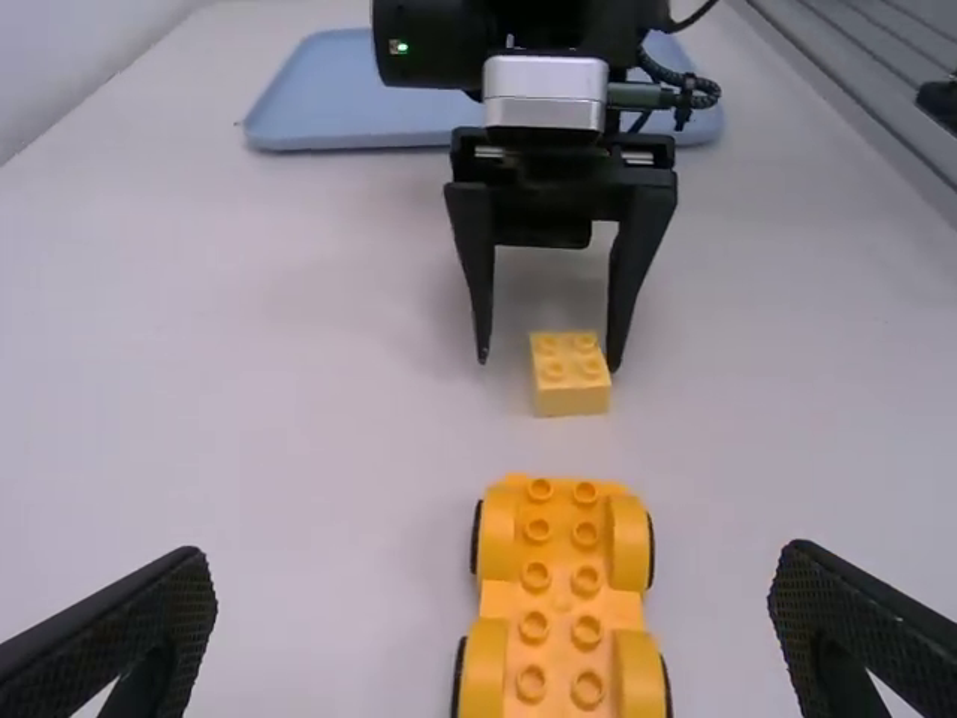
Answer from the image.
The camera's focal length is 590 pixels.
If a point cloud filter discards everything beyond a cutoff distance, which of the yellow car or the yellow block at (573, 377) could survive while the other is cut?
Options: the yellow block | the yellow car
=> the yellow car
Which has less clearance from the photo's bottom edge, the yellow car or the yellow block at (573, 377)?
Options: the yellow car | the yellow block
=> the yellow car
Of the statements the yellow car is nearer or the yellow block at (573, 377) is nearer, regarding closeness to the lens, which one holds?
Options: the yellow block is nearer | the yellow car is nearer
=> the yellow car is nearer
